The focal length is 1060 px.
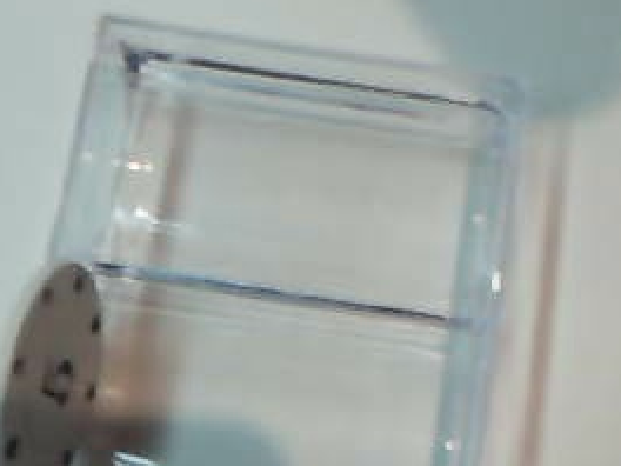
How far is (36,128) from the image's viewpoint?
0.209 meters

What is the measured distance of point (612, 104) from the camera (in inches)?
8.15

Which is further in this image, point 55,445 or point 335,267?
point 335,267

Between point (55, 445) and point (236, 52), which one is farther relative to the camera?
point (236, 52)

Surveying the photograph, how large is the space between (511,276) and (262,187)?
0.165ft

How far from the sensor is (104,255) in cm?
20.2

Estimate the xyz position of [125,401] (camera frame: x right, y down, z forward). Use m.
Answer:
(-0.033, 0.030, 0.195)

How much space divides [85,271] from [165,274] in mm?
21

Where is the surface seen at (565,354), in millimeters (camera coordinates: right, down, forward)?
(47, 22, 195)

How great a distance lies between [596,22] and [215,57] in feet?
0.250

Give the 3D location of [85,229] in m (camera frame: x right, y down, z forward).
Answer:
(-0.042, -0.001, 0.203)

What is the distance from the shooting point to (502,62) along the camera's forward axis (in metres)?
0.210

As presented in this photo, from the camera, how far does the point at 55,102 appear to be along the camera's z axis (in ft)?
0.690

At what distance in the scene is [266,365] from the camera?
0.196 m

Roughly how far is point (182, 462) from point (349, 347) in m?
0.036

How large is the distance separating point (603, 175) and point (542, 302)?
28 millimetres

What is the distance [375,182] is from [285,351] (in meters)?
0.037

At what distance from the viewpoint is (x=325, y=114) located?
0.208 meters

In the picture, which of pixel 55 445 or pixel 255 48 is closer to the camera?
pixel 55 445

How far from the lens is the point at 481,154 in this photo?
0.205 metres

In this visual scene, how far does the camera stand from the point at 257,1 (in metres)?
0.214
